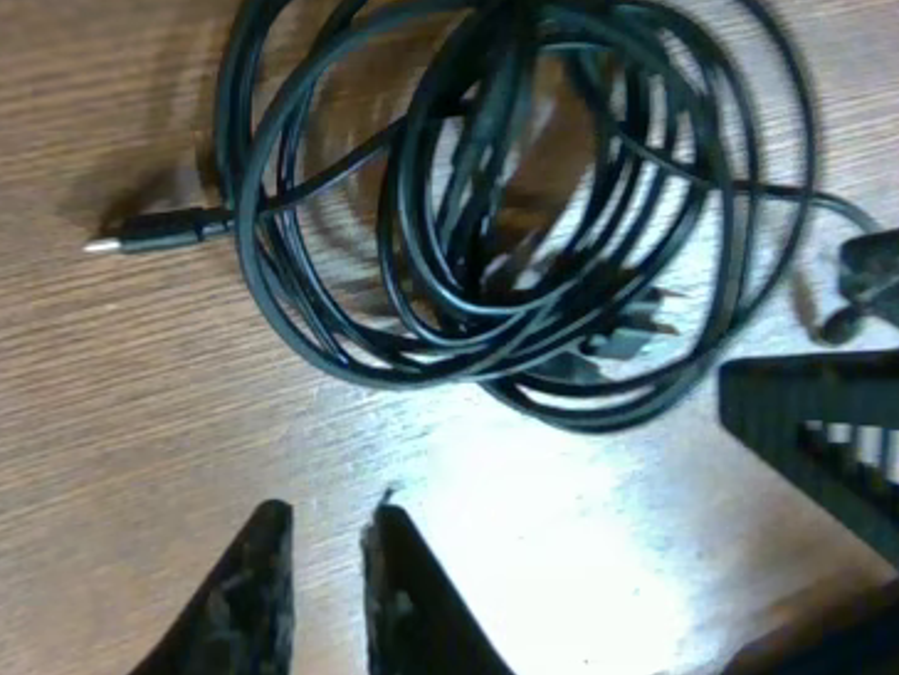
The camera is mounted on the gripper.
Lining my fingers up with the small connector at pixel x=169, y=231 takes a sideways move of 3.6 centimeters to the left.
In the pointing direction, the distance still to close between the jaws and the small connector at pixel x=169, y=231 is 7.7 centimeters.
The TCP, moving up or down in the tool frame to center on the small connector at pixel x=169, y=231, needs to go 0.6 centimeters up.
